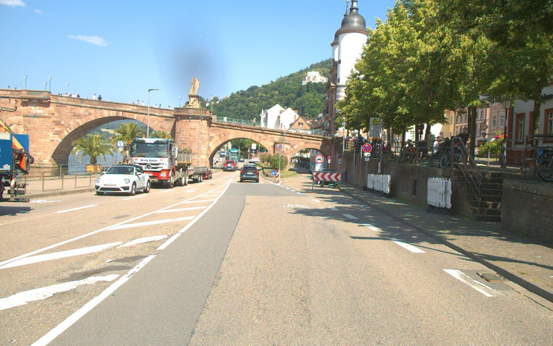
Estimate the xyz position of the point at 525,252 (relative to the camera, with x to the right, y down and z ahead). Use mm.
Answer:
(4153, 1256, 7999)

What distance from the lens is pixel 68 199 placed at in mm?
19619

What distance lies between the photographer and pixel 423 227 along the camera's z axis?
38.8 ft

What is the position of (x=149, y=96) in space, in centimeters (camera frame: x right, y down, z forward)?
(-1035, -591, 3936)

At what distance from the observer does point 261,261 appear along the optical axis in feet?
25.2

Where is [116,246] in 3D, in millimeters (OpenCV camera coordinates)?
(-2959, 1288, 8959)

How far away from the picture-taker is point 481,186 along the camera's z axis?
13.7 metres

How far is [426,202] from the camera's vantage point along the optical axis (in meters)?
18.9

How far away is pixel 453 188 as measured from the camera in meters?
15.0

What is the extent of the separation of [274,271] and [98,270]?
2.52 metres

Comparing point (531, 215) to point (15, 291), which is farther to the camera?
point (531, 215)

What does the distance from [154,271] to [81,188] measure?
2043cm

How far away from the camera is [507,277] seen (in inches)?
266

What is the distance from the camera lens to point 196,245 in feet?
29.4

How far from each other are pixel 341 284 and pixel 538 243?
4723 millimetres

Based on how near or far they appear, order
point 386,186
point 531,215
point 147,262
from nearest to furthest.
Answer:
point 147,262 < point 531,215 < point 386,186

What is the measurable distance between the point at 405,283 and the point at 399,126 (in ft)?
139

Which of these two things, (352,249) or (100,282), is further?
(352,249)

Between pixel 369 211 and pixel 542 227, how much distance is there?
22.9 ft

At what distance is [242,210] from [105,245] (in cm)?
750

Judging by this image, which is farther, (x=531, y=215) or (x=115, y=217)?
(x=115, y=217)

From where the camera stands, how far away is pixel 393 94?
24.8 metres

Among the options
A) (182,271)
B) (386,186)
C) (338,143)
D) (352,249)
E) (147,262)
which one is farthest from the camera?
(338,143)
